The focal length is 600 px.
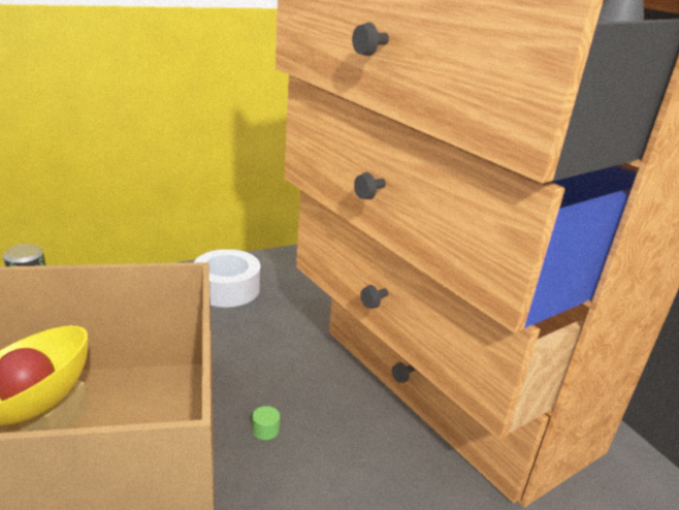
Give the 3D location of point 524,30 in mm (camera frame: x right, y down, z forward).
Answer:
(127, -153, 418)

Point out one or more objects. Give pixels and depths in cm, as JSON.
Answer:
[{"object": "ball", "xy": [20, 372], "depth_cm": 64.4}, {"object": "bowl", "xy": [30, 401], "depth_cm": 61.6}, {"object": "cylinder", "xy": [265, 422], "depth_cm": 74.5}]

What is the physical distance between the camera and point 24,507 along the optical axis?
547mm

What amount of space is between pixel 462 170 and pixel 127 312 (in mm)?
507

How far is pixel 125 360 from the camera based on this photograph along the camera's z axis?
0.839 meters

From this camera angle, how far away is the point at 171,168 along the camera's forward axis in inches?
50.73

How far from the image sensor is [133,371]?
84.1cm

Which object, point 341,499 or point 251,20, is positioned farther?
point 251,20

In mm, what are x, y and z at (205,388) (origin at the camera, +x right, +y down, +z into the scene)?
(-132, 132, 582)

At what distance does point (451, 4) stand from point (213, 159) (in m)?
0.931

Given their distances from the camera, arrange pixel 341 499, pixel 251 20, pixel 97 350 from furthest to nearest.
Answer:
pixel 251 20
pixel 97 350
pixel 341 499

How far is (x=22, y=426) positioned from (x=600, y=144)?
0.701 m

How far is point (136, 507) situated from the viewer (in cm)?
57.5

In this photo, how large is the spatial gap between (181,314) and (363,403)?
0.281 m

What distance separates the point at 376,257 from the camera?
0.690m

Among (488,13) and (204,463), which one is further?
(204,463)

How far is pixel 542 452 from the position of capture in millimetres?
657

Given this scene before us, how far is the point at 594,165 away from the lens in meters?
0.469
